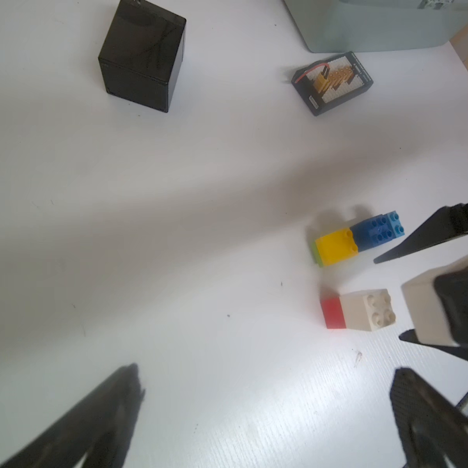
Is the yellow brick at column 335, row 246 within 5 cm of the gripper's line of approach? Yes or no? no
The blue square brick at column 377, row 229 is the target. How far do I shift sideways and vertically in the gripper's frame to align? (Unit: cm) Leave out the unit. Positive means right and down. (12.9, 4.7)
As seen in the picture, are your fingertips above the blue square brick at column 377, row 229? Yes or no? no
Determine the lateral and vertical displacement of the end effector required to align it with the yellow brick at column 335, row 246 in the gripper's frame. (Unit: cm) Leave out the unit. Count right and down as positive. (8.2, 6.4)
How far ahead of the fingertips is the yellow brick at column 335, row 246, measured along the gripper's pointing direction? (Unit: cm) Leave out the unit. 20.3
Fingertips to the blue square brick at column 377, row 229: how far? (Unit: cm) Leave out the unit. 25.0
